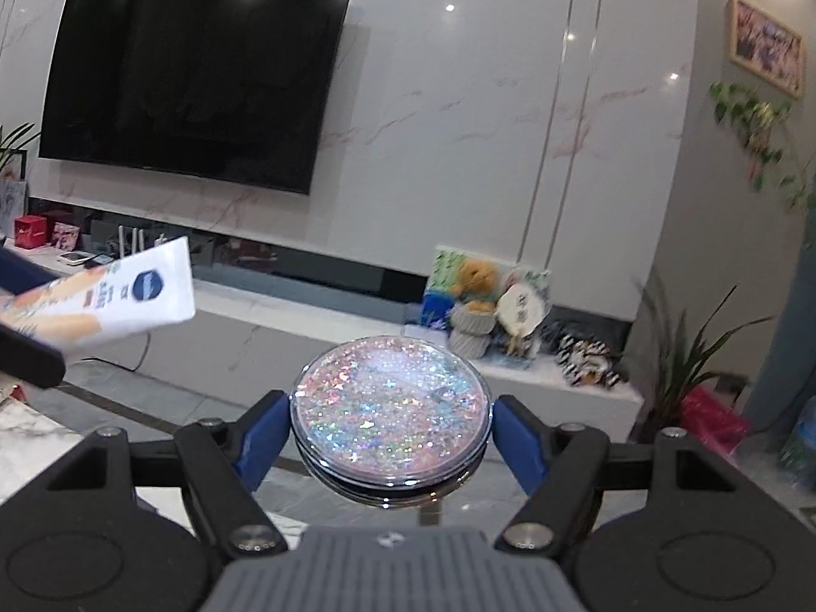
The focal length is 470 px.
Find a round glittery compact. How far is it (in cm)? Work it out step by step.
Pixel: (390, 413)
Opposite edges: (291, 428), (492, 415)
Apparent size = √((492 - 291)² + (428 - 415)²) = 201 px
Real size ≈ 6.3 cm
Distance = focal length × real size / apparent size = 470 × 6.3 / 201 = 14.7 cm
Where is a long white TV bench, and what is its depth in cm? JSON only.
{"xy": [338, 320], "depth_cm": 153.4}
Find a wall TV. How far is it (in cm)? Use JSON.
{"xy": [196, 77], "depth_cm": 131.2}
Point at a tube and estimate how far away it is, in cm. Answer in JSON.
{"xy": [108, 301], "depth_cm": 14.8}
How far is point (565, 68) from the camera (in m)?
1.317
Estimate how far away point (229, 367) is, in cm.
140.2
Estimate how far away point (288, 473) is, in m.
1.187
